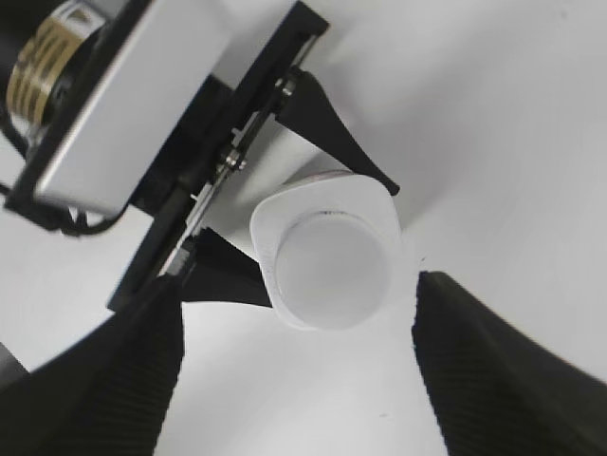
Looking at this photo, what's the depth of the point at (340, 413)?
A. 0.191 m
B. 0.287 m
B
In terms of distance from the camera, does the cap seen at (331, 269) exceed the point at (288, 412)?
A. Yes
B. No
B
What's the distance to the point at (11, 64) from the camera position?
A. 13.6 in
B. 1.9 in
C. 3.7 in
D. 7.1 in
D
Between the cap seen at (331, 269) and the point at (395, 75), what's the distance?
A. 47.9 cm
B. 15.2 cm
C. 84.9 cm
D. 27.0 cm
B
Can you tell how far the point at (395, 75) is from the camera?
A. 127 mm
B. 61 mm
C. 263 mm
C
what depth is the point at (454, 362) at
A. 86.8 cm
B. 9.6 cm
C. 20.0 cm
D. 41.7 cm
B
